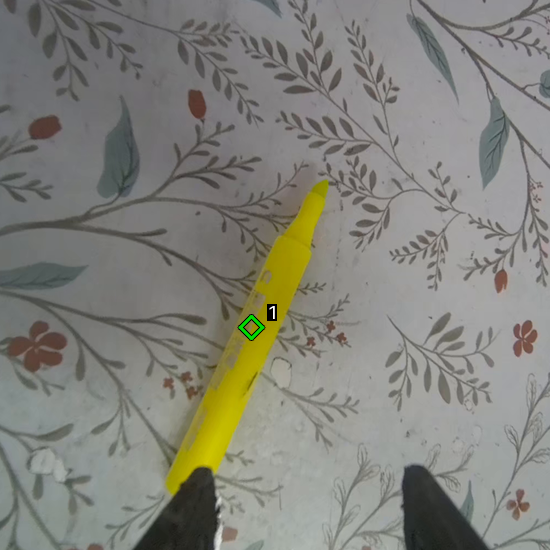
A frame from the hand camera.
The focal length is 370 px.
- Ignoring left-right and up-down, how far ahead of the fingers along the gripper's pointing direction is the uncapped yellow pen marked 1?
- roughly 0.050 m
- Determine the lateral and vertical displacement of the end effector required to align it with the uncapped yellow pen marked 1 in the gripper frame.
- left 0.021 m / up 0.013 m
